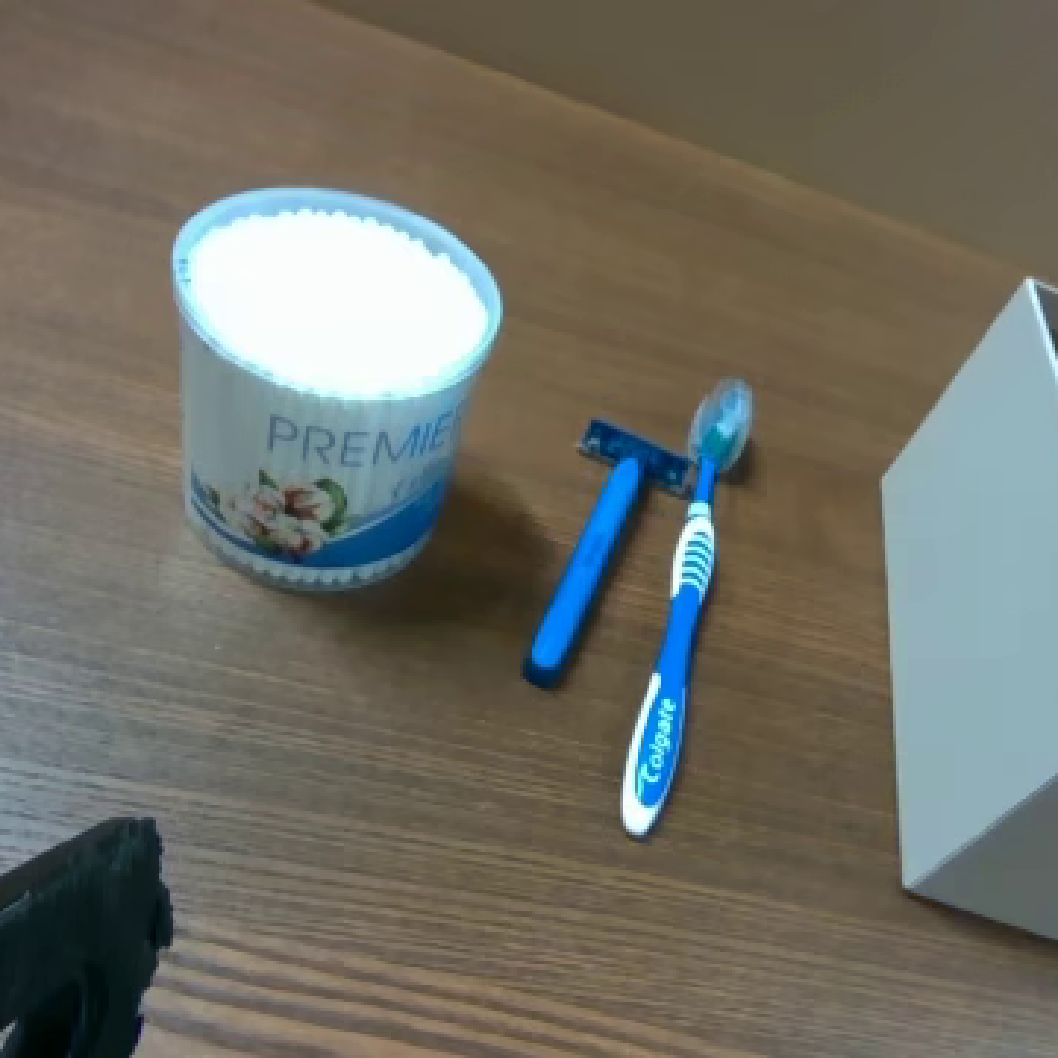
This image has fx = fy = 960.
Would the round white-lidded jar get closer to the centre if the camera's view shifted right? No.
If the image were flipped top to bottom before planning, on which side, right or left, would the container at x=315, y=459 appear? Left.
